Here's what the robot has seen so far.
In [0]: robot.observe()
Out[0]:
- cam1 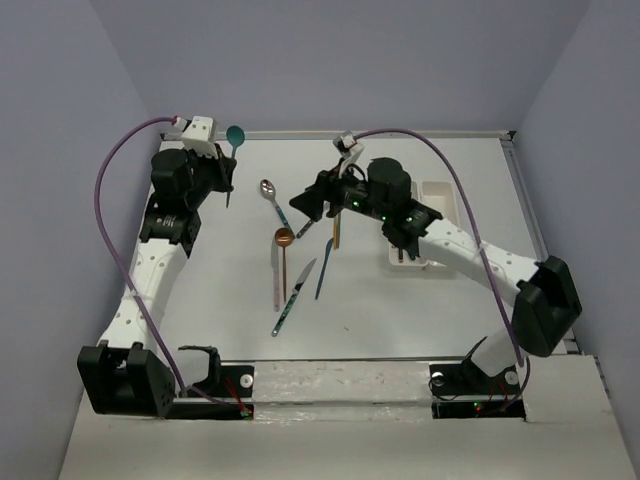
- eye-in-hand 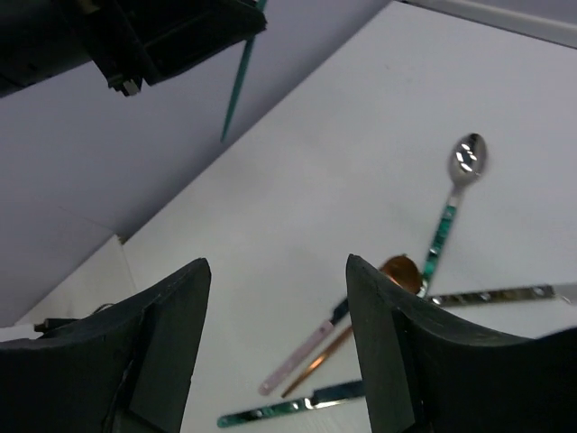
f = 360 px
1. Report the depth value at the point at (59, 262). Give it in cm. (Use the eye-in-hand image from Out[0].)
64.7 centimetres.
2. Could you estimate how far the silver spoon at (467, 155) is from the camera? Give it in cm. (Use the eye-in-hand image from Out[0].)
41.6 centimetres.
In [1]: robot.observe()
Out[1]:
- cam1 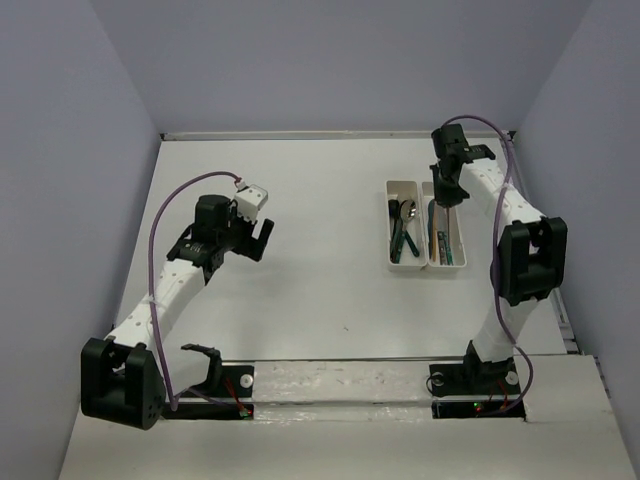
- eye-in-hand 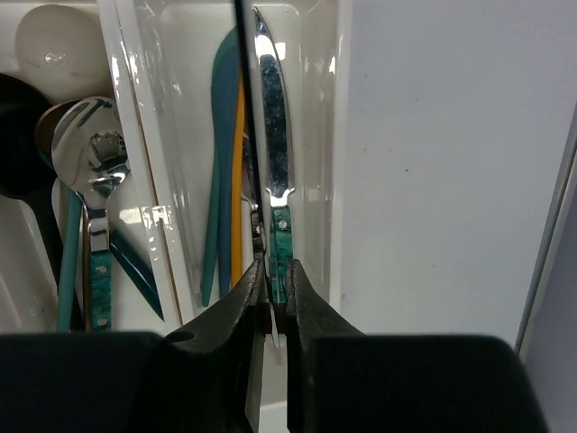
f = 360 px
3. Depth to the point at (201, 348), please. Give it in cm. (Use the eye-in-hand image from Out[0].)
48.1 centimetres.
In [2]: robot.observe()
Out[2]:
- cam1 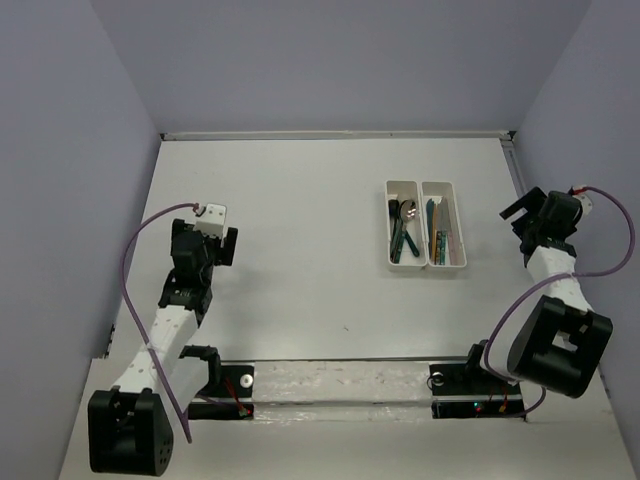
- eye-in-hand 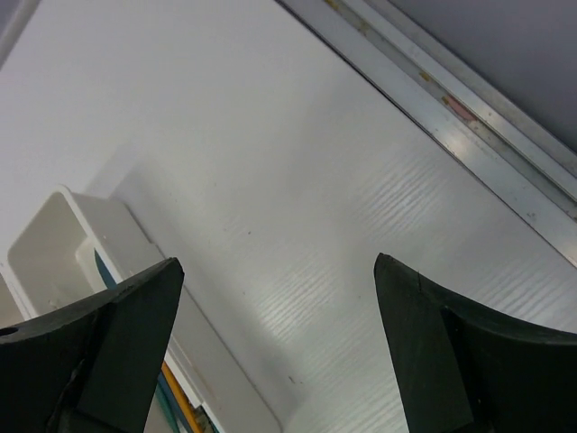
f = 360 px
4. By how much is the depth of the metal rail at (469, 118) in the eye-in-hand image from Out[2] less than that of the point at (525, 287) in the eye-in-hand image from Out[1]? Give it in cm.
12.7 centimetres.
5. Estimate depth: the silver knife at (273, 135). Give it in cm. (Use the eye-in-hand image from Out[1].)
23.1 centimetres.
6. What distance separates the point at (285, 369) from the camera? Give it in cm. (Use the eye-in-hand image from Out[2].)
27.1 centimetres.
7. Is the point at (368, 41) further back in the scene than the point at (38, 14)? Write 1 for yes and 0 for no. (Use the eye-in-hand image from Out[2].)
0
